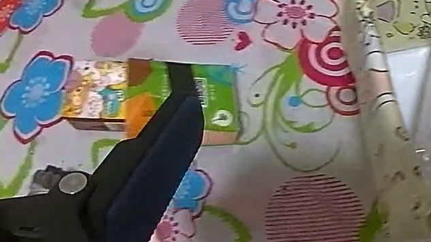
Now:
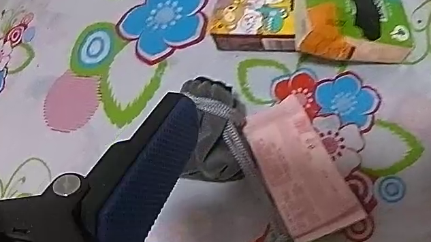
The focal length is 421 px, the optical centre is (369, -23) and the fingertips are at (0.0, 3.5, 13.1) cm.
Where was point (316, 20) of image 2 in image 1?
[133, 112]
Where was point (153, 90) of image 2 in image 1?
[27, 169]
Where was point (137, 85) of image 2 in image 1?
[15, 164]
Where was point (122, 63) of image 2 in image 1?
[3, 142]
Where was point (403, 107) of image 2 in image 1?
[233, 192]
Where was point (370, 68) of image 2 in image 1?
[203, 150]
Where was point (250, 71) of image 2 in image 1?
[101, 152]
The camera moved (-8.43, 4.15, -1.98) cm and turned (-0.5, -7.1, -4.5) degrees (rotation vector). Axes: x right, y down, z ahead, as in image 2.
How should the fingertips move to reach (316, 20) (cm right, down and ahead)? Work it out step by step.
Match in image 1: (133, 112)
Lens distortion: too large to triangulate
Depth by eye ≈ 24.1 cm
Right of the camera = (x - centre x) · depth / focal length = (316 - 369) · 24.1 / 421 = -3.0 cm
Down from the camera = (y - centre y) · depth / focal length = (20 - (-23)) · 24.1 / 421 = 2.5 cm
From the fingertips = (right, down, depth) - fingertips = (-3.0, 2.5, 24.1) - (0.0, 3.5, 13.1) = (-3.0, -1.0, 11.0) cm
If I closed now, would that point be between the fingertips? no
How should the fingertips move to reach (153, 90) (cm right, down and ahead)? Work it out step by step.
Match in image 1: (27, 169)
Lens distortion: too large to triangulate
Depth by eye ≈ 25.4 cm
Right of the camera ≈ -14.9 cm
Down from the camera ≈ 7.8 cm
From the fingertips = (right, down, depth) - fingertips = (-14.9, 7.8, 25.4) - (0.0, 3.5, 13.1) = (-14.9, 4.3, 12.3) cm
If I closed now, would that point be between the fingertips? no
